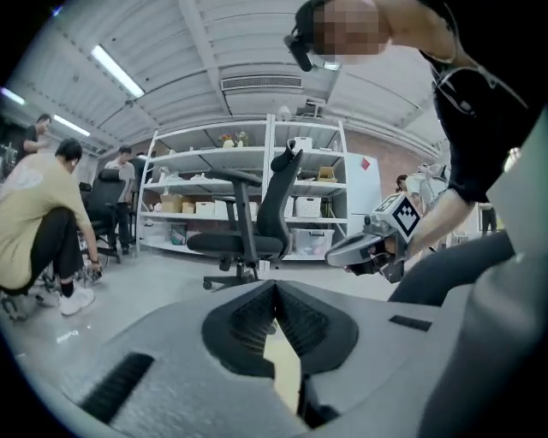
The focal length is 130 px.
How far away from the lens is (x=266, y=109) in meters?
1.95

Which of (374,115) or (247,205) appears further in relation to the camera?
(374,115)

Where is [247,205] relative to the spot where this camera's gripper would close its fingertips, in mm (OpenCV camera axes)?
(-120, -100, 437)

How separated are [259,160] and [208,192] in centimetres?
100.0

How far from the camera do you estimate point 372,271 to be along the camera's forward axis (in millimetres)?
225

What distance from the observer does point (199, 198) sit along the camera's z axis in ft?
6.66

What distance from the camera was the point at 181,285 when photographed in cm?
86.1

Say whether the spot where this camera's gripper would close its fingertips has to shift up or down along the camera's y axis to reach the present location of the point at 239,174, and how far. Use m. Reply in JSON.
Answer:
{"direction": "up", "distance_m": 0.225}

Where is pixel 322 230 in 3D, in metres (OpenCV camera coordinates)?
(0.527, 0.153, 1.350)

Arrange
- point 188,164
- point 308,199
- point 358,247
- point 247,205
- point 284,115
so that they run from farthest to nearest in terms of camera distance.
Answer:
point 188,164 → point 284,115 → point 308,199 → point 247,205 → point 358,247

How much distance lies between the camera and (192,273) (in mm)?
1120

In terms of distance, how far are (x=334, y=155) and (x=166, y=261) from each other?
8.288 ft

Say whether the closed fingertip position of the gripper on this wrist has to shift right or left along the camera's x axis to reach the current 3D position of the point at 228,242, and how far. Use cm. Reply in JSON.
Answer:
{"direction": "left", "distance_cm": 21.2}

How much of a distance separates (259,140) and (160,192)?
1.90 meters

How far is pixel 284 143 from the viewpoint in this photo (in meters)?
1.96

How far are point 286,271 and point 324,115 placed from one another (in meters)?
2.66

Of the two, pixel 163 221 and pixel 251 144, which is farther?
pixel 251 144

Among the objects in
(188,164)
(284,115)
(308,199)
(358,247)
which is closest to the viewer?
(358,247)

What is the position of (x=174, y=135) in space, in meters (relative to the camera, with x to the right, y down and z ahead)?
(-1.600, -1.305, 1.565)

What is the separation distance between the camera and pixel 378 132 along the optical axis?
2028mm

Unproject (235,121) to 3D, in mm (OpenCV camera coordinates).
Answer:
(-777, -1917, 2182)

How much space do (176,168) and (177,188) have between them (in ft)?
1.97

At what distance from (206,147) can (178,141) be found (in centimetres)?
51.9

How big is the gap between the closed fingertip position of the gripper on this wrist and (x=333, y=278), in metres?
1.32

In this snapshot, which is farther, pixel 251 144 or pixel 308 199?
pixel 251 144

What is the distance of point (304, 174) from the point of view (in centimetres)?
208.2

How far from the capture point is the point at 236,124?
1510mm
